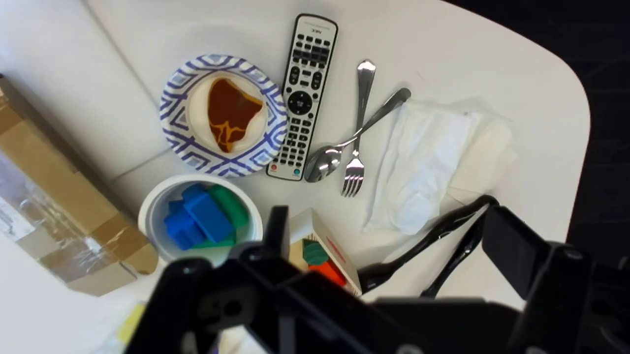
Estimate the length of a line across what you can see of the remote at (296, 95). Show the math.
Physical span ≈ 4.7 cm
Edge pixels: (283, 93), (320, 101)
Span in pixels = √((320 - 283)² + (101 - 93)²) = 38 px
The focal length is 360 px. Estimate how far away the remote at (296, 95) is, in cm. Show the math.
Depth = focal length · physical span / span in pixels = 360 · 4.7 / 38 = 44.5 cm
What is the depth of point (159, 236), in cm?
46.5
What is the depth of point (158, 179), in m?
0.490
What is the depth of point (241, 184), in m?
0.505
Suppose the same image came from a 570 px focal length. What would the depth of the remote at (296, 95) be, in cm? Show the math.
Depth = focal length · physical span / span in pixels = 570 · 4.7 / 38 = 70.5 cm
